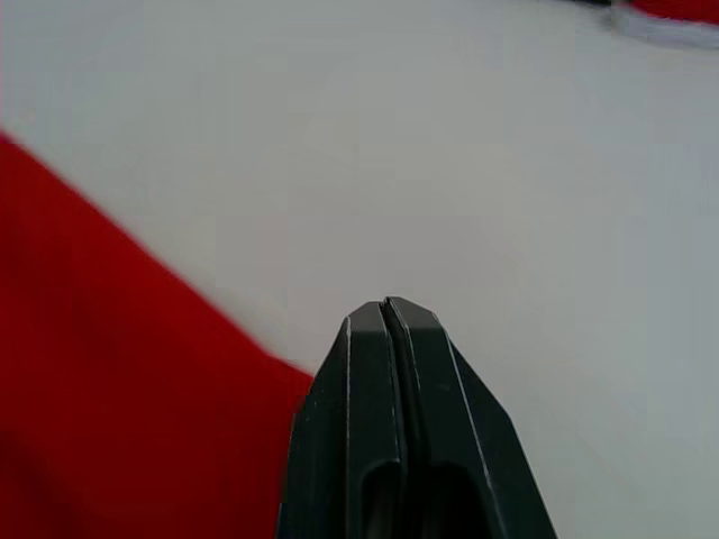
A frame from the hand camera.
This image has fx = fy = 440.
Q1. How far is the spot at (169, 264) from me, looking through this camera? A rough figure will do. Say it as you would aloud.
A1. sixteen centimetres

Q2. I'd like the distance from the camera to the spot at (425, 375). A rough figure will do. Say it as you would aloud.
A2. seven centimetres

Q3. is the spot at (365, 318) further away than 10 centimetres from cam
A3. no

